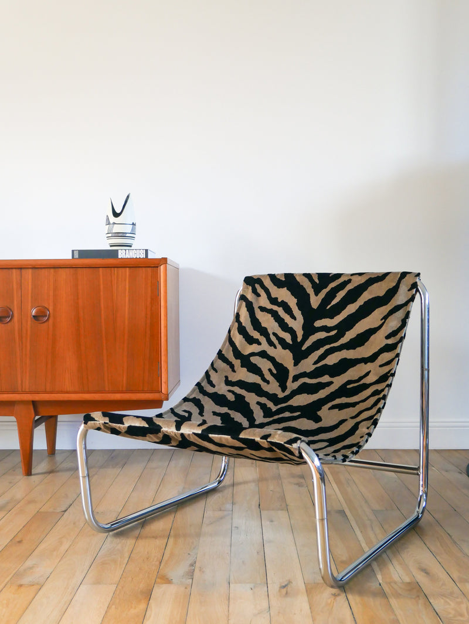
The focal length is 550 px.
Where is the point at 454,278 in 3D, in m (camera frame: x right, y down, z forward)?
(0.96, -0.15, 2.38)

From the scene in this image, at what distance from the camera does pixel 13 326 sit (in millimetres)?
1989

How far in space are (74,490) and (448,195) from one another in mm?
1916

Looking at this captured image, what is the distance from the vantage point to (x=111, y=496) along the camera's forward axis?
184 cm

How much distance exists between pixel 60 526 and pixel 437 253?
182 centimetres

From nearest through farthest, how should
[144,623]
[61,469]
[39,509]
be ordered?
1. [144,623]
2. [39,509]
3. [61,469]

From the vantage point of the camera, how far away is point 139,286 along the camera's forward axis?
6.46ft

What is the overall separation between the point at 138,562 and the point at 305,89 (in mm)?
1943

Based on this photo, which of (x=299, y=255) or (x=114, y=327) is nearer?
(x=114, y=327)

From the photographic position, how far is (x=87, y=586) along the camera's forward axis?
126cm

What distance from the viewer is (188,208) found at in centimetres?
239

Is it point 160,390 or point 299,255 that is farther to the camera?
point 299,255

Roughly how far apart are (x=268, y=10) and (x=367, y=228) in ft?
3.35

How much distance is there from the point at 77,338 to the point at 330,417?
0.98 meters

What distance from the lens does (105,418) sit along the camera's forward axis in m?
1.29

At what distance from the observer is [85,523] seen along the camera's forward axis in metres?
1.62

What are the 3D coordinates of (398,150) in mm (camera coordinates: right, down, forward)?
(708, -696, 2363)

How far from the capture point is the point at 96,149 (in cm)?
239

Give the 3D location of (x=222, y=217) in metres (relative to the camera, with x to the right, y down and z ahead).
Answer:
(-0.05, -0.41, 2.39)

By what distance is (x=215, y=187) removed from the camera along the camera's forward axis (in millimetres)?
2385

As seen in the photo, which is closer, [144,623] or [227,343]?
[144,623]

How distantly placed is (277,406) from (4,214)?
156 centimetres

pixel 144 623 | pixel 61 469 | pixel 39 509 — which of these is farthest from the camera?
pixel 61 469
